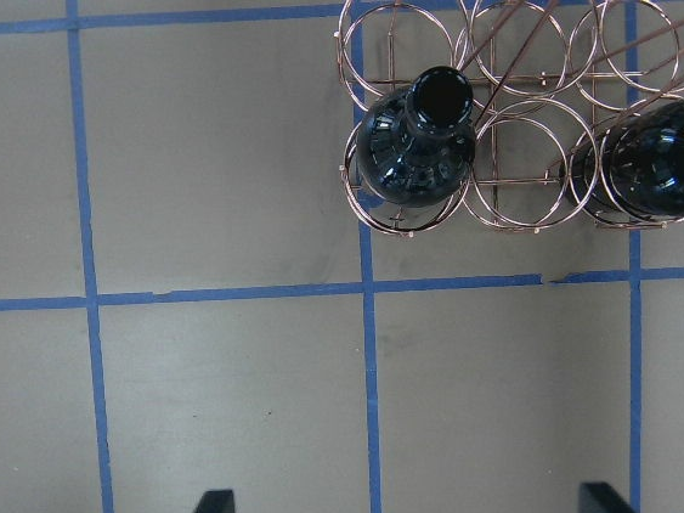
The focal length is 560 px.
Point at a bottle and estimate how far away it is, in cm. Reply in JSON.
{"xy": [416, 133], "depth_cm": 24.8}
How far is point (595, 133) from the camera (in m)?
0.49
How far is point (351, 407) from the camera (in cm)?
50.7
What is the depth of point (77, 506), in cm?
51.2
